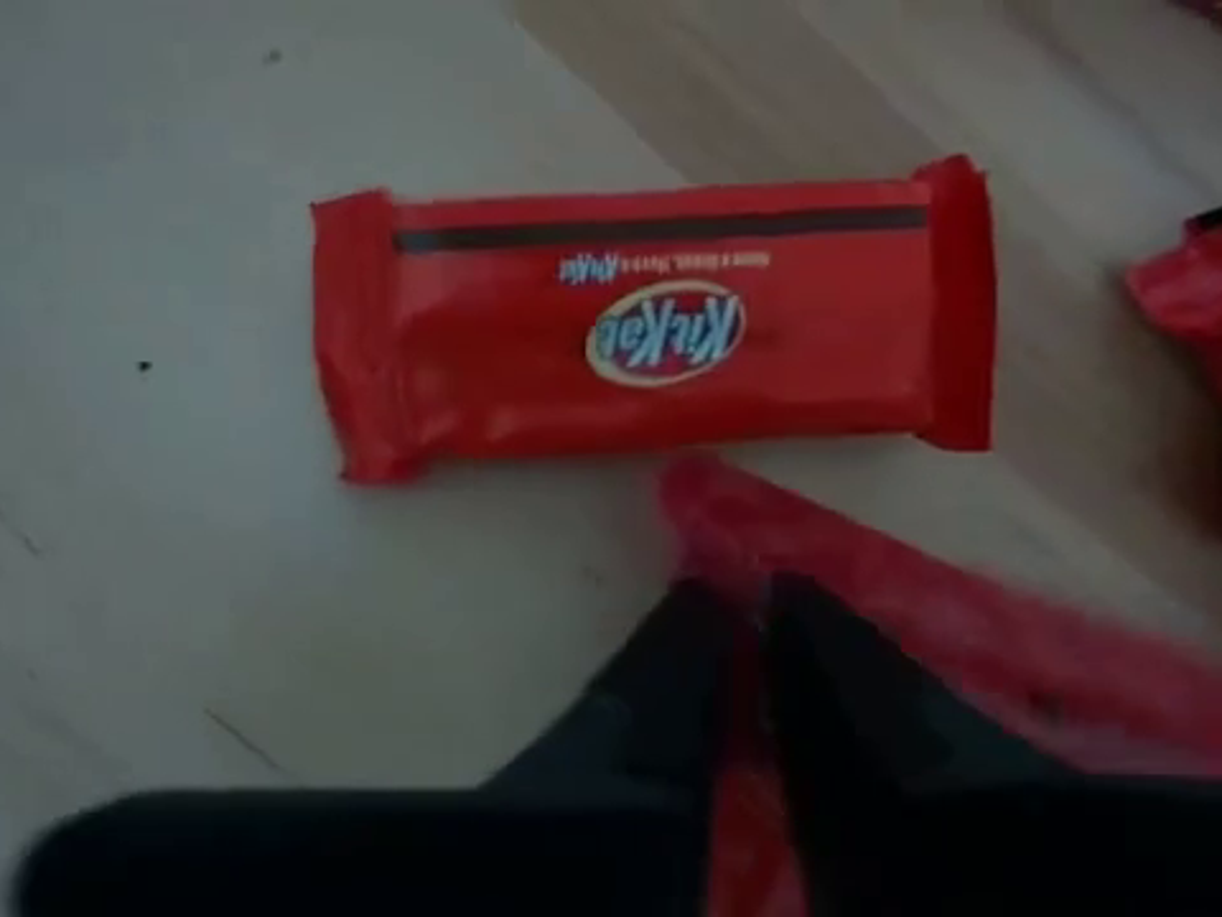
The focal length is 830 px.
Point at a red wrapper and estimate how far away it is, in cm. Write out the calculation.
Position in the image: (612, 322)
Endpoints: (316, 339), (994, 302)
Span in pixels = √((994 − 316)² + (339 − 302)²) = 679 px
Actual span ≈ 8.1 cm
Depth = focal length × actual span / span in pixels = 830 × 8.1 / 679 = 9.9 cm
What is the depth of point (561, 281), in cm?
9.5
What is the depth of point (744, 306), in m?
0.10
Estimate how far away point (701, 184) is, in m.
0.11
